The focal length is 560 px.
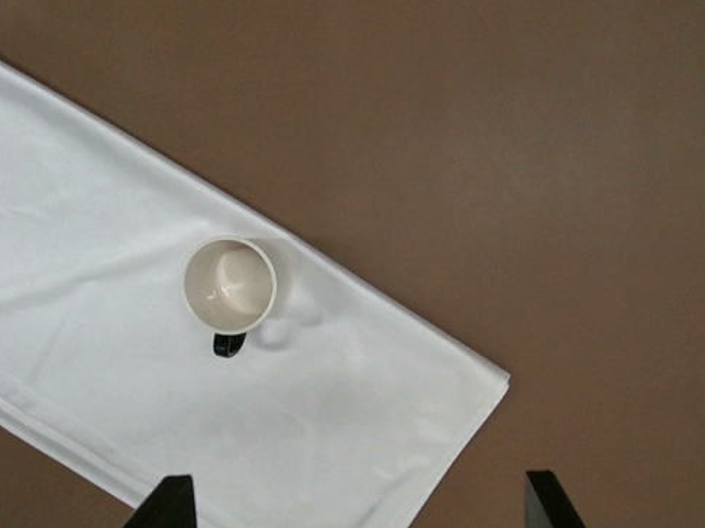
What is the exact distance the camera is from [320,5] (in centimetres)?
49.1

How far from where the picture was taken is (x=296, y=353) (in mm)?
531

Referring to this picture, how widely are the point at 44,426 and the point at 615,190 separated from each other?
0.577 metres

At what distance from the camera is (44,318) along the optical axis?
56.1cm

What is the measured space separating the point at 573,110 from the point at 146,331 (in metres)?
0.438

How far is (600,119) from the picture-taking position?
1.504ft

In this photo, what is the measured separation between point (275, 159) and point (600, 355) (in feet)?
1.119

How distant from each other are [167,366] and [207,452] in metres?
0.093

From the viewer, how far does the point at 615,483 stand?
0.495 metres

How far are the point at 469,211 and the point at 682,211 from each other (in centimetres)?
18.1

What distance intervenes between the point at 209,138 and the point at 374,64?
16.5cm

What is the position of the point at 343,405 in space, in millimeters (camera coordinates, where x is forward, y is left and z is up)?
(532, 8, -135)

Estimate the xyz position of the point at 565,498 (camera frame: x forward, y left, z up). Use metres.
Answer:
(0.127, -0.050, -0.055)

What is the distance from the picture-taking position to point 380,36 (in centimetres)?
48.8

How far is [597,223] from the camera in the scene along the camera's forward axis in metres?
0.468

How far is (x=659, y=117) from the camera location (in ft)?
1.478

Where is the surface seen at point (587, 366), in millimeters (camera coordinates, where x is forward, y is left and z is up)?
(489, -212, -93)

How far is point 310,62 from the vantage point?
0.498 meters
